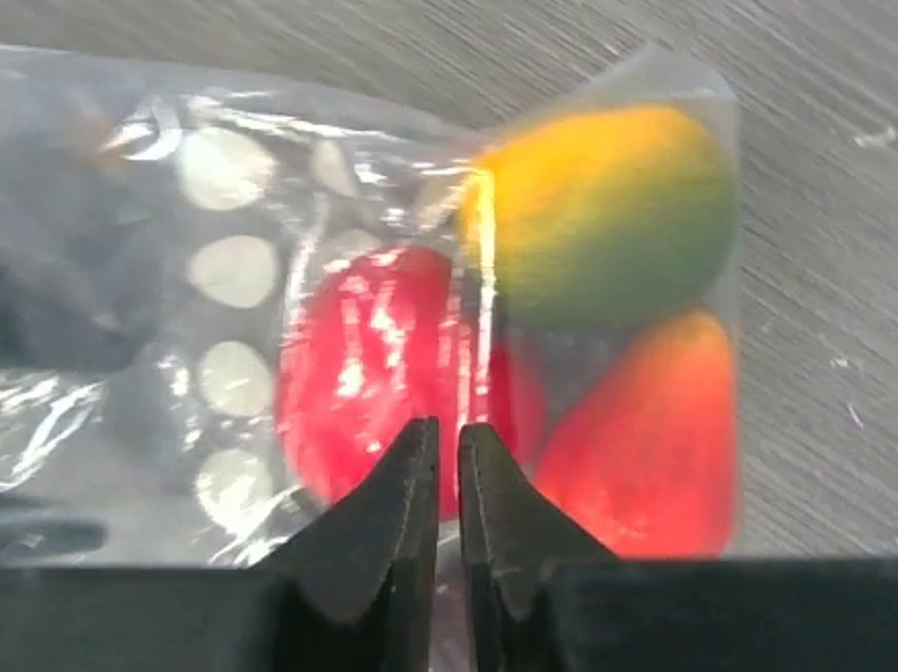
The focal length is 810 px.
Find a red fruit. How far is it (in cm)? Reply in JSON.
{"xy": [380, 351], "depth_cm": 22.2}
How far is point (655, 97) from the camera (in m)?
0.26
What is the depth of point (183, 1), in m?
0.28
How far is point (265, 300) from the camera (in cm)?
28.7
